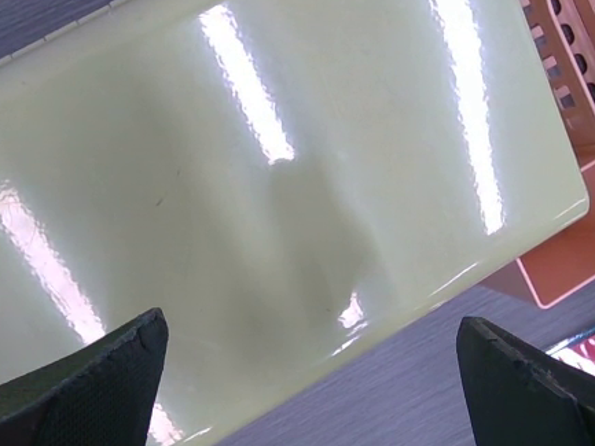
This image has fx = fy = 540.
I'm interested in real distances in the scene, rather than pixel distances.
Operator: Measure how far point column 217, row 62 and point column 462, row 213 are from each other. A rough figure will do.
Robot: approximately 101mm
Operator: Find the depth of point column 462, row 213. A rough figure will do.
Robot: approximately 198mm
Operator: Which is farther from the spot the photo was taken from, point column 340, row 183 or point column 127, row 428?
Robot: point column 340, row 183
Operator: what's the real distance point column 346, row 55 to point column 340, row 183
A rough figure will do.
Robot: approximately 42mm
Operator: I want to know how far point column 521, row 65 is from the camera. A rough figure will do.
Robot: approximately 194mm
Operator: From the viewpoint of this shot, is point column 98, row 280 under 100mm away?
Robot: no
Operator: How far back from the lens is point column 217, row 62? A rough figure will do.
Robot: approximately 174mm
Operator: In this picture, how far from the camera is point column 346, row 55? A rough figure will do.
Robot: approximately 182mm
